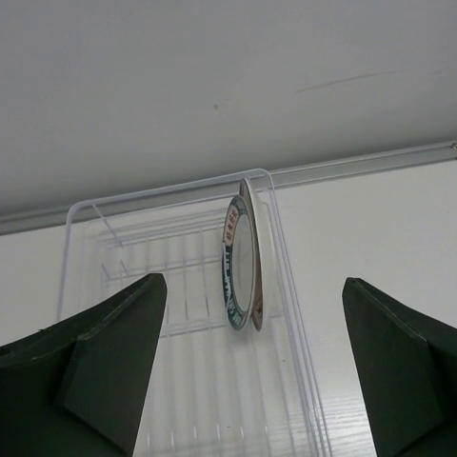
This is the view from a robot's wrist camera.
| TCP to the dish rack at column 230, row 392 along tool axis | 8.8 cm |
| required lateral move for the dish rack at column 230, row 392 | Left |
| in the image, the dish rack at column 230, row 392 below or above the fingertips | Below |
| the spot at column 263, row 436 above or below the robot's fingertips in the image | Below |
